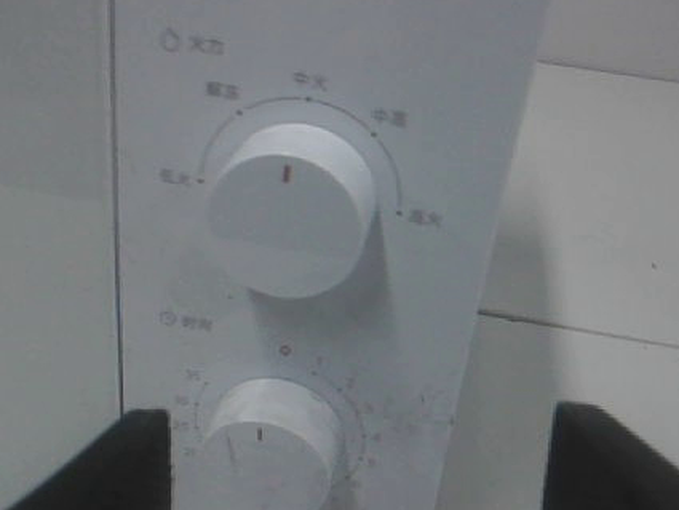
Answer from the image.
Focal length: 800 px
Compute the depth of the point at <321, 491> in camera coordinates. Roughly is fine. Somewhere near 21 cm.
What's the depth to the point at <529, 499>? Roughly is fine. About 35 cm from the camera.
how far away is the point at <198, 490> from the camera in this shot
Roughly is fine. About 24 cm from the camera.
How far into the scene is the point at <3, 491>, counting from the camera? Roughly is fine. About 25 cm.
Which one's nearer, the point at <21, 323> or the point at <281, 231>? The point at <281, 231>, it seems.
